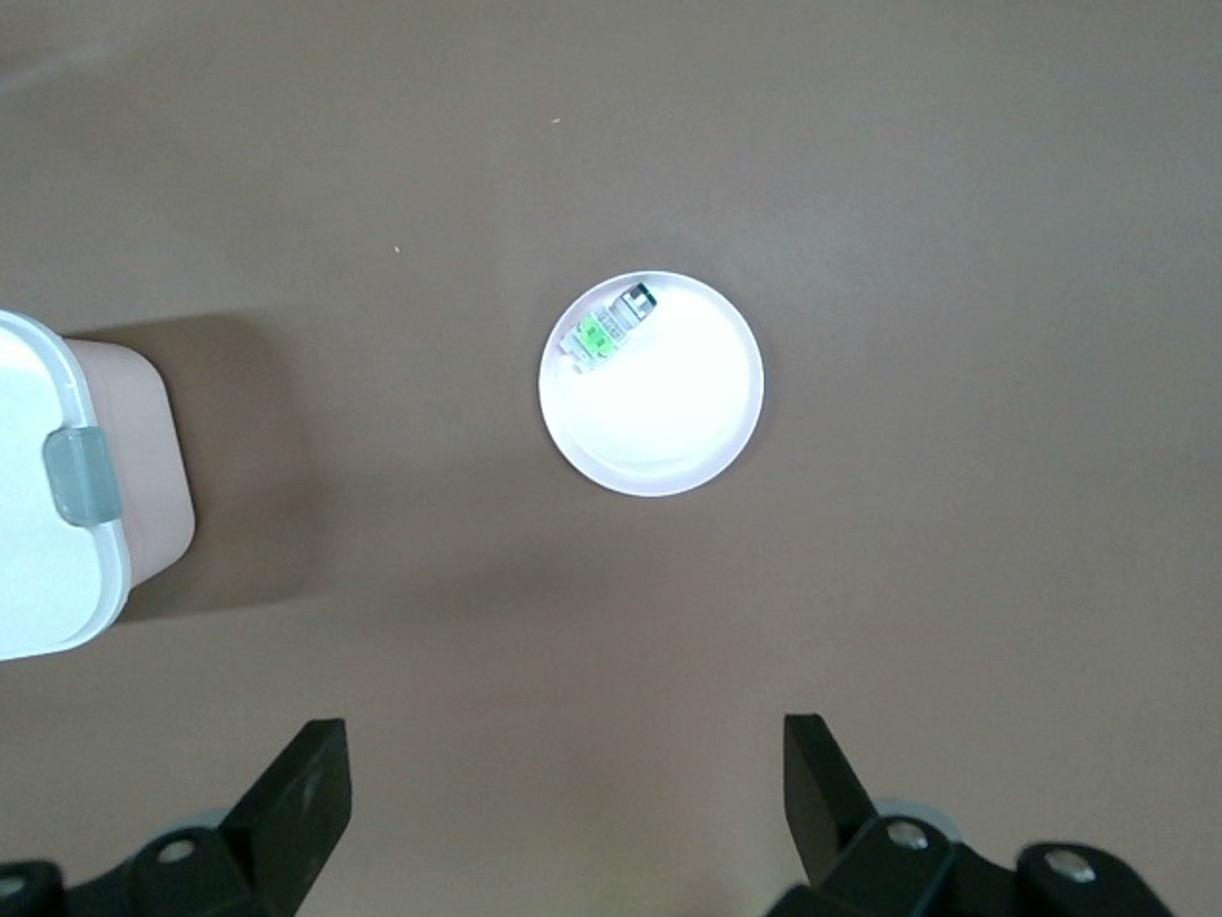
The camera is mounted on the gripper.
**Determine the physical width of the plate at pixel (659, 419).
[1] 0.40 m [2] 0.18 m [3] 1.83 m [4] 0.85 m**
2

